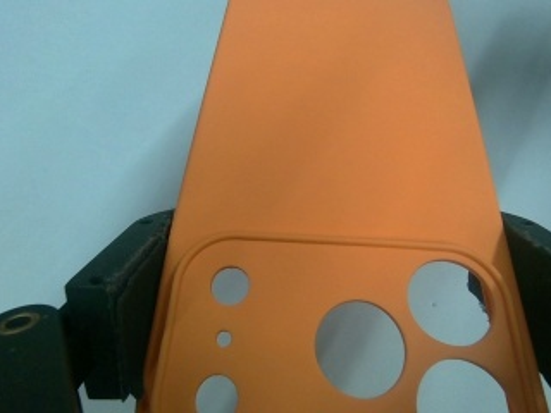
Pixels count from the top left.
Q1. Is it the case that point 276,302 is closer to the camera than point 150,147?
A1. yes

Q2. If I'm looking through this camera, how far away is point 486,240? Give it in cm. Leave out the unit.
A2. 7.3

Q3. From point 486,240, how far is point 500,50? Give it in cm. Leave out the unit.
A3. 21.0

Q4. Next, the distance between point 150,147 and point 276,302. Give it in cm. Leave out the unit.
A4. 15.6

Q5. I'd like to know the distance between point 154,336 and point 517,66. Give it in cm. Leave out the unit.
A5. 25.4

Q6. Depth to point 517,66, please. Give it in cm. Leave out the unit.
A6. 22.1

